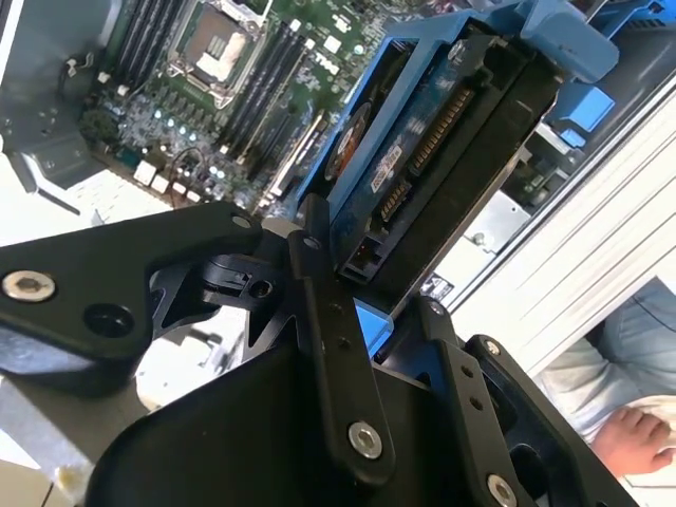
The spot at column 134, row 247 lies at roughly 8.1 cm from the camera.
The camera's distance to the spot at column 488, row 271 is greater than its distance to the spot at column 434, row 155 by 25.7 cm.
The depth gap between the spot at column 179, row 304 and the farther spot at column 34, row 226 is 26.6 cm.
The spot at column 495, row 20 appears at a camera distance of 10.4 cm.
